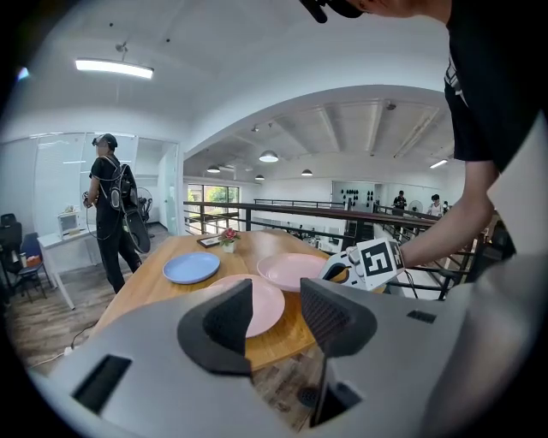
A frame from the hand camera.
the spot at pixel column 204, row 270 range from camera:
49.8 cm
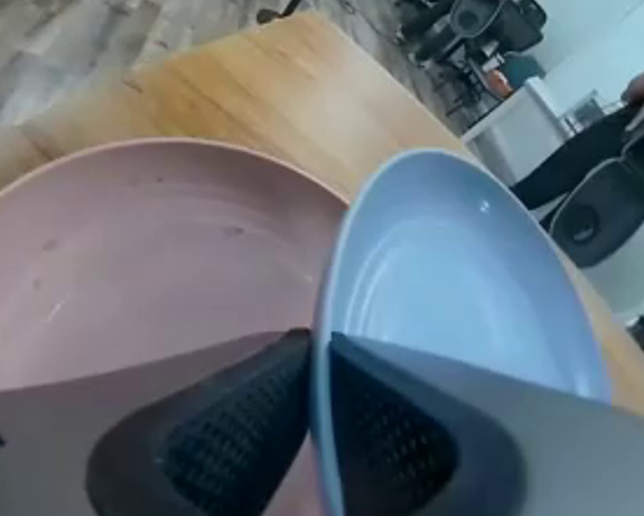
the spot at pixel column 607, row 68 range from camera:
220.7 cm
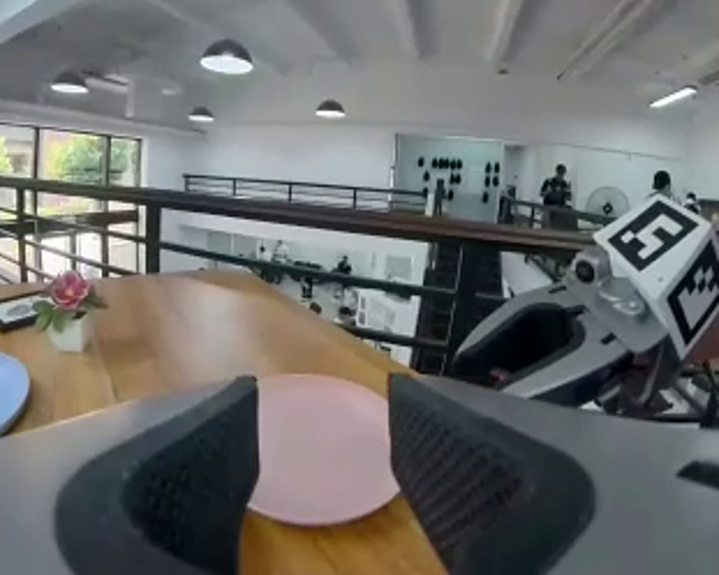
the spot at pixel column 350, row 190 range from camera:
698.1 cm
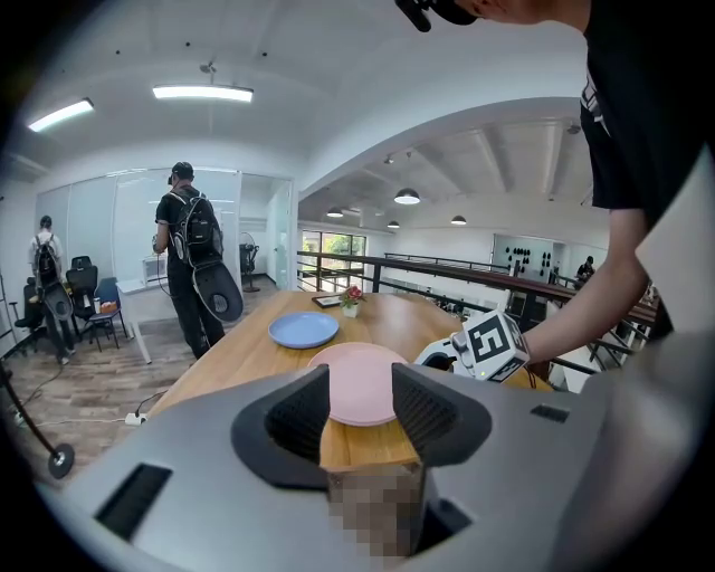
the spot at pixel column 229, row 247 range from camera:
230.0 cm
